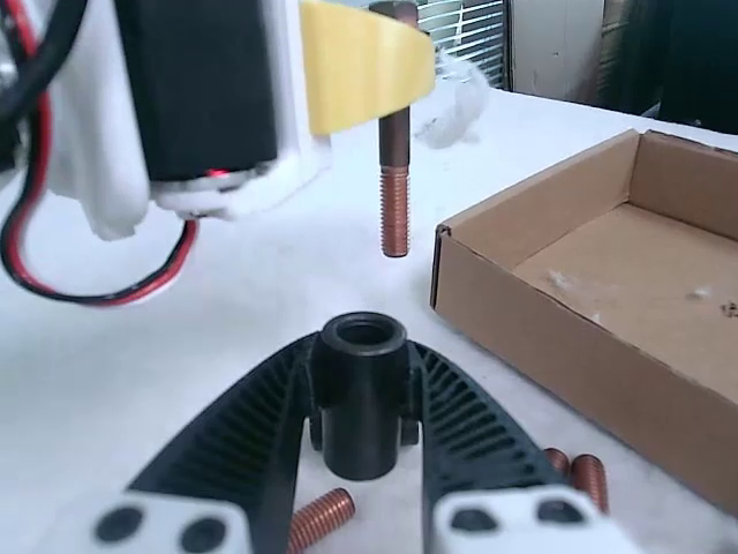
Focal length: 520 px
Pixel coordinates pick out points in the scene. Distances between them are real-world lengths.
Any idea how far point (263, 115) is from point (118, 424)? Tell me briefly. Estimated: 138 millimeters.
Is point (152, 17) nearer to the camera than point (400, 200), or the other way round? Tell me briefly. Going with point (152, 17).
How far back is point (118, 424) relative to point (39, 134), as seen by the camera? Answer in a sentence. It's 95 millimeters deeper.
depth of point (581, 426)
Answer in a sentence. The camera is 174 millimeters from point (581, 426).
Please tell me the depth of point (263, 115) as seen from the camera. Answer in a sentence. I'd estimate 98 millimeters.
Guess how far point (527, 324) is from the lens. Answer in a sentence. I'd estimate 175 millimeters.
